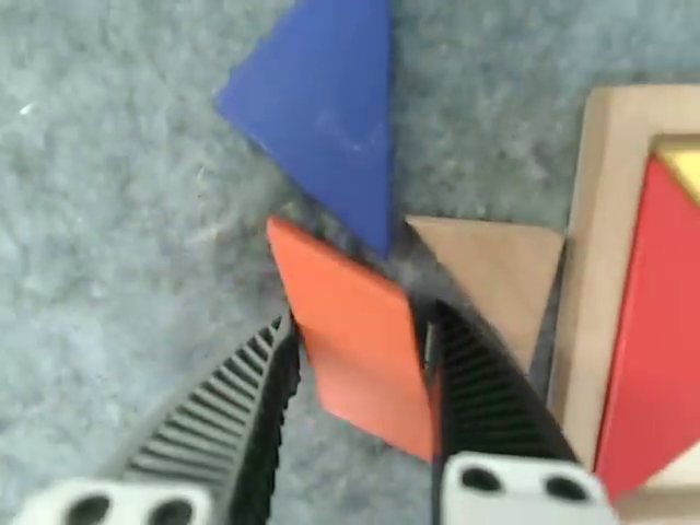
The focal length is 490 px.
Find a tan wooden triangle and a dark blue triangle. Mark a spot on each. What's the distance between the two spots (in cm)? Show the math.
Tan wooden triangle: at (492, 268), depth: about 11.2 cm
Dark blue triangle: at (329, 121), depth: about 9.7 cm
Offset across the image: about 4.6 cm
Depth offset = 11.2 - 9.7 = 1.5 cm
Distance = sqrt(offset across the image^2 + depth offset^2) = sqrt(4.6^2 + 1.5^2) = 4.8 cm
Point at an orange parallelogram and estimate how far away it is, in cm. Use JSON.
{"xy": [356, 345], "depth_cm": 10.6}
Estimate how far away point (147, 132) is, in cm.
10.2
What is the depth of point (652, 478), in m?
0.135
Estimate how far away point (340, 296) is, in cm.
10.1
